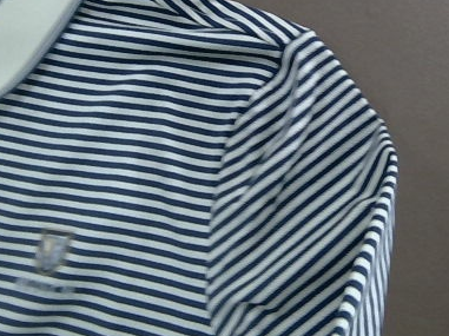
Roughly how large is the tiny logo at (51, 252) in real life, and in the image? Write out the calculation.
Physical span ≈ 2.0 cm
Endpoints: (45, 274), (58, 231)
Span in pixels = √((58 − 45)² + (274 − 231)²) = 45 px
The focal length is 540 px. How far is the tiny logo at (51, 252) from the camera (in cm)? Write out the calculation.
Depth = focal length × physical span / span in pixels = 540 × 2.0 / 45 = 24.0 cm
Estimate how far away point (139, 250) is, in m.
0.258
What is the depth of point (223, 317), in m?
0.239
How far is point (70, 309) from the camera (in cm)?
25.5
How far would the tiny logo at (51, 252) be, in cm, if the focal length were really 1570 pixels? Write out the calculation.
Depth = focal length × physical span / span in pixels = 1570 × 2.0 / 45 = 69.8 cm
